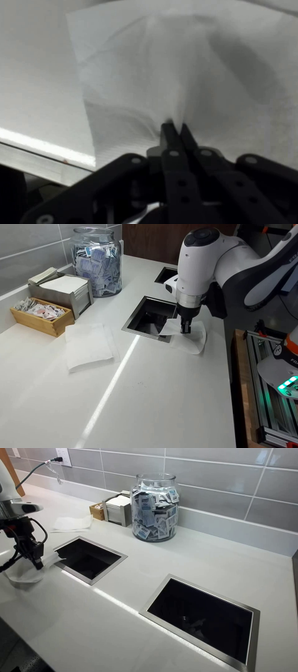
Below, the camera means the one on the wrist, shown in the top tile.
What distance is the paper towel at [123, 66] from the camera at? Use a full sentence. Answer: The paper towel at [123, 66] appears at a camera distance of 16.5 cm.
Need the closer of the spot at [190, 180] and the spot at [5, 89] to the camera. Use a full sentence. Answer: Between the spot at [190, 180] and the spot at [5, 89], the lens is nearest to the spot at [190, 180].
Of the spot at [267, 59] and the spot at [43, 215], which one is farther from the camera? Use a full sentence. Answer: As for the spot at [43, 215] and the spot at [267, 59], the farther away is the spot at [267, 59].
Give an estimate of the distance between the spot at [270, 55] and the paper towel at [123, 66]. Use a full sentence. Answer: The spot at [270, 55] and the paper towel at [123, 66] are 8.5 cm apart.
